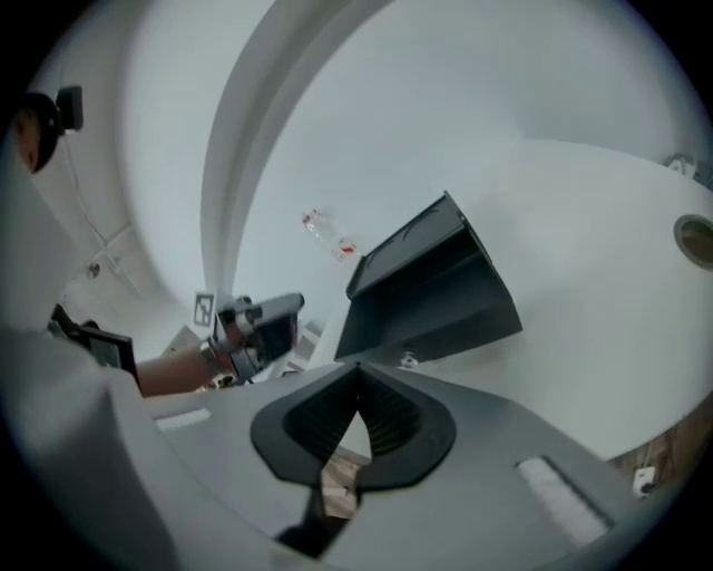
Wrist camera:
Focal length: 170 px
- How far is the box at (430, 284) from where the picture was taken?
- about 0.27 m
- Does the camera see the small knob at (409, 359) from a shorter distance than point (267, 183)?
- yes
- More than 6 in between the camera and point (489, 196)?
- yes
